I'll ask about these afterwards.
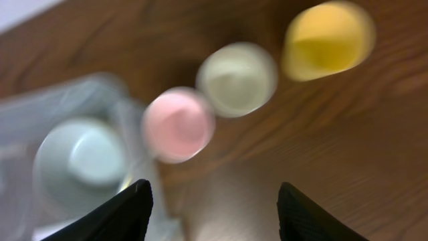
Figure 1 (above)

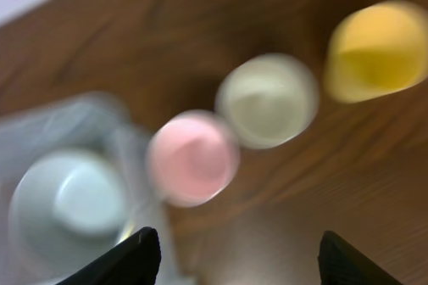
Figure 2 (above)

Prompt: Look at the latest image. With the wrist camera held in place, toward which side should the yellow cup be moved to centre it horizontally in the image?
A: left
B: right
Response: A

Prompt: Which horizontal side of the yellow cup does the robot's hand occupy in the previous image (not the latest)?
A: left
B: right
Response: A

